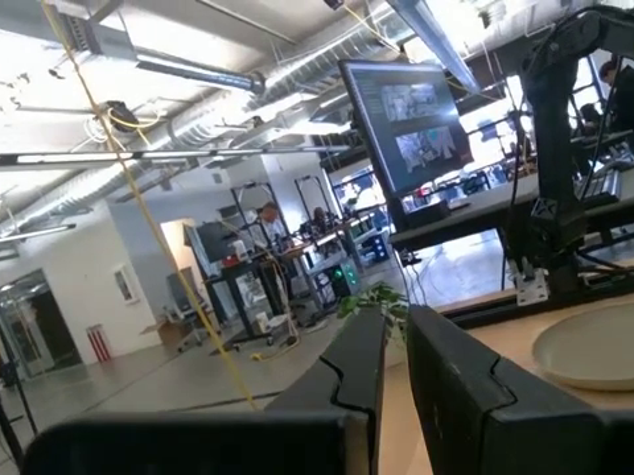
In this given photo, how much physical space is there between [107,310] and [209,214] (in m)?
1.852

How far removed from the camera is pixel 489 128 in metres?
4.648

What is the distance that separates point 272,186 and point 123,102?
1.936 metres

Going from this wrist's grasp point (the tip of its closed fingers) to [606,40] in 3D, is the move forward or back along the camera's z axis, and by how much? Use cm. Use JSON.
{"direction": "forward", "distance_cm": 37.6}

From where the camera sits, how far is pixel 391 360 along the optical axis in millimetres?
688

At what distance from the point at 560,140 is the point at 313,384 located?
669 mm

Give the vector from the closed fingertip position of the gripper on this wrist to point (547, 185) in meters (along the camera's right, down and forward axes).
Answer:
(0.337, -0.101, 0.524)

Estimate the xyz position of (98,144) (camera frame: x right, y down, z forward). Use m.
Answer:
(-2.406, -1.029, 4.913)

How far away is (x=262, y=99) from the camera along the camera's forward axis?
186.37 inches

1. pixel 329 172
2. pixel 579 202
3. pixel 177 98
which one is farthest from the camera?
pixel 329 172

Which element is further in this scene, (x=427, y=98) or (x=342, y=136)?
(x=342, y=136)

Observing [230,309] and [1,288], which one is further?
[1,288]

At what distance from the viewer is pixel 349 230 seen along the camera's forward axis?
5.242m

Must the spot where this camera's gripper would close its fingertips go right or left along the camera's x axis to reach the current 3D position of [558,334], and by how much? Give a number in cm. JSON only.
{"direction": "right", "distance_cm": 29.9}

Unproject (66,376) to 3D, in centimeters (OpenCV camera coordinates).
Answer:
(-316.7, 177.3, 563.4)

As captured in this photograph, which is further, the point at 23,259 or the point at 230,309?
the point at 23,259

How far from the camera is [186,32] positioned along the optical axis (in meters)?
3.716

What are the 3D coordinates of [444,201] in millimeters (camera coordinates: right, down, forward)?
(393, -112, 1291)

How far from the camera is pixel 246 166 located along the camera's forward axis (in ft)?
18.421

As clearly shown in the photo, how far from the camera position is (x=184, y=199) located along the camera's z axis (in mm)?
5604

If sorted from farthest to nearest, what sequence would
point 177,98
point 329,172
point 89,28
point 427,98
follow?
point 329,172
point 177,98
point 89,28
point 427,98

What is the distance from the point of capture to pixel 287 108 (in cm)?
542.5

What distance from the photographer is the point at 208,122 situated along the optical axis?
4982 mm

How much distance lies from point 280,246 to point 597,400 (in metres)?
4.798

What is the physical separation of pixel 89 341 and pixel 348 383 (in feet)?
21.689

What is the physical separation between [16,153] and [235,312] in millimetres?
2611

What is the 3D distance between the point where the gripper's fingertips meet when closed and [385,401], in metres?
0.530
